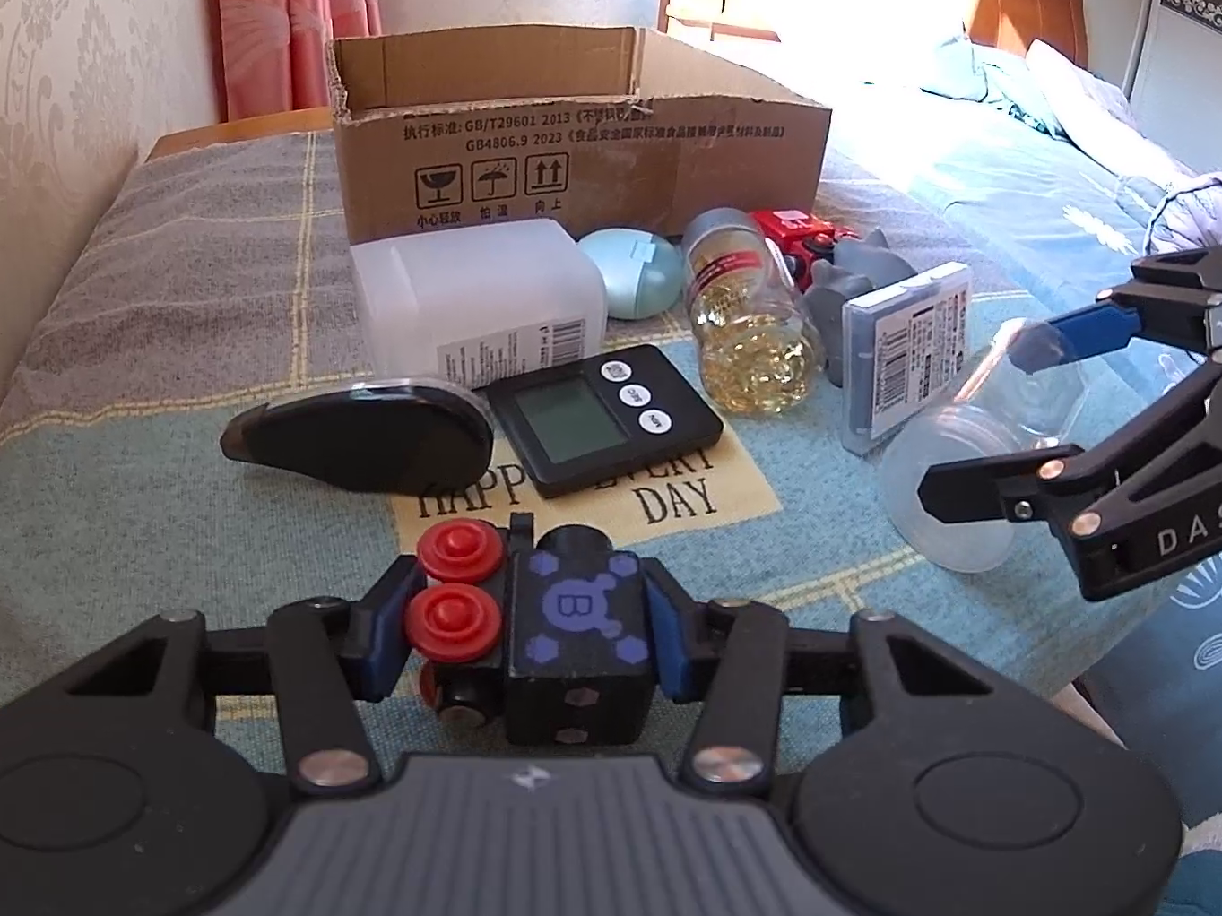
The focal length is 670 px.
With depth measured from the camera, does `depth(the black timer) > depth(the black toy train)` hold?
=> yes
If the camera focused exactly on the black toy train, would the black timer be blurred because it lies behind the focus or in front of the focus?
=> behind the focus
